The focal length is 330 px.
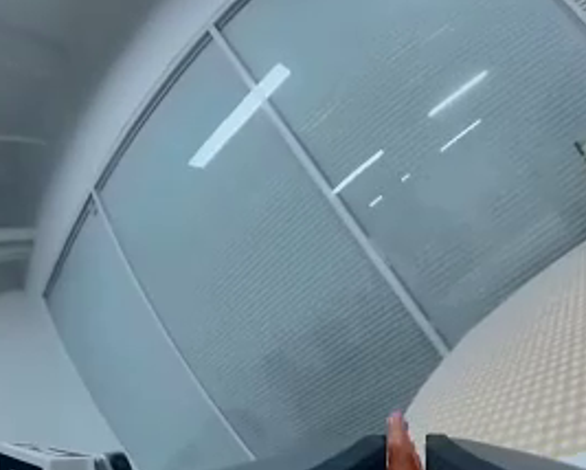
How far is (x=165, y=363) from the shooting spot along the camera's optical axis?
5.409 feet

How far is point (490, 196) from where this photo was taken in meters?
0.912

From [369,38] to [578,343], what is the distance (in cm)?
117.2

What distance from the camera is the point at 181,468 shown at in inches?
66.79

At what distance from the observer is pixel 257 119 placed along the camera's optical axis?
52.33 inches

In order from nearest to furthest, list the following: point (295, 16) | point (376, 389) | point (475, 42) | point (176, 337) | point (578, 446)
point (578, 446) → point (475, 42) → point (376, 389) → point (295, 16) → point (176, 337)

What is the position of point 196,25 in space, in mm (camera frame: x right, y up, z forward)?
(-500, 976, 1513)

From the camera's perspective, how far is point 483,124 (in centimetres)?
91.6

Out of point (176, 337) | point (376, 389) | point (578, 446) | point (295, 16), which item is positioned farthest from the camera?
point (176, 337)

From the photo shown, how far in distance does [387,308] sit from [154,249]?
1137 millimetres

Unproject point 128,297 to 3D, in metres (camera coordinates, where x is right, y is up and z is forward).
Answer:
(-0.877, -0.307, 1.758)

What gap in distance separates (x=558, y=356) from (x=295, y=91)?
1.216 metres

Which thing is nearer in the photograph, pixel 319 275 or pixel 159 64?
pixel 319 275

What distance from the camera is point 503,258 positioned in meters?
0.893

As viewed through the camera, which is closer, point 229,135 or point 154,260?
point 229,135

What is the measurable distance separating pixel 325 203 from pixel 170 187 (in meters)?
0.779

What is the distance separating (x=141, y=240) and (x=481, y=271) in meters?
1.540

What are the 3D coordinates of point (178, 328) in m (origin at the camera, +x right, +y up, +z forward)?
(-0.553, -0.425, 1.580)

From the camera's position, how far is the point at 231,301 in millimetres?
1414

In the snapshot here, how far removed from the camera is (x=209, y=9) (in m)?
1.480

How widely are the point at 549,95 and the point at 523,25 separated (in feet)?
0.885

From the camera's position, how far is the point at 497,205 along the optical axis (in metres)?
0.902

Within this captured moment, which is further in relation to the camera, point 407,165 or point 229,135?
point 229,135
